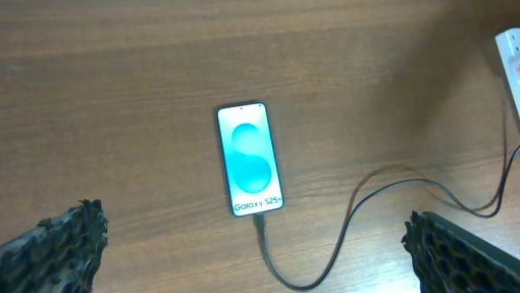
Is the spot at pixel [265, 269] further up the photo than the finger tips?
No
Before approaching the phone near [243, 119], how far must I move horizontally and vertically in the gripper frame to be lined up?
Left: 2.9 cm, down: 16.0 cm
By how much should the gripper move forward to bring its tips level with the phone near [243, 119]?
About 36.9 cm
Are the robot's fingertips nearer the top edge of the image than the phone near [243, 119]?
No
